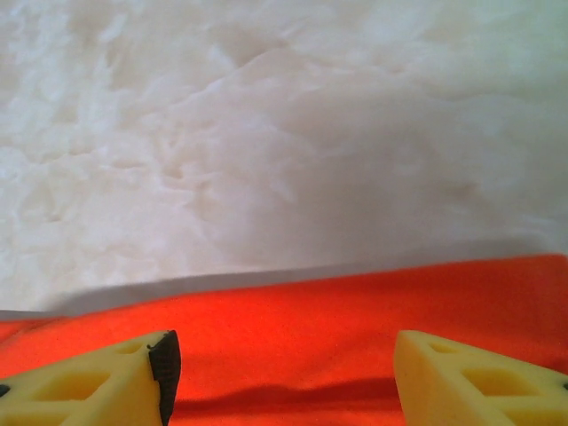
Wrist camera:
The estimated distance from the surface at [170, 123] to the surface at [38, 255] is 11.7 centimeters.
The image puts the surface at [68, 256] at a depth of 21.0 centimeters.
The camera is separated from the surface at [95, 254] by 20.6 centimeters.
The z-distance from the camera to the surface at [522, 74] is 16.7 centimeters.
The Euclidean distance from the surface at [95, 254] to the surface at [522, 74] measures 24.7 centimeters.
In camera coordinates, the surface at [170, 123] has a depth of 21.1 centimeters.
The surface at [38, 255] appears at a camera distance of 21.6 centimeters.
The surface at [143, 66] appears at a camera distance of 22.6 centimeters.
